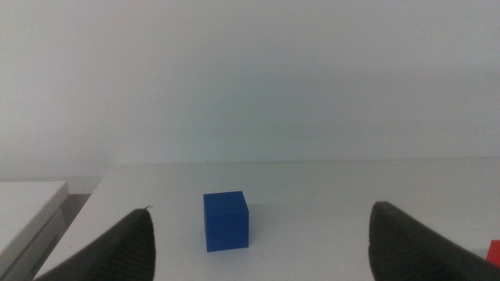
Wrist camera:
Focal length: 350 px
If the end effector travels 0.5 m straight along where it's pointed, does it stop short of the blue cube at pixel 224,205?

Nope

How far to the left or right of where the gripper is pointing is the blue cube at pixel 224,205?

Approximately 3.4 cm left.

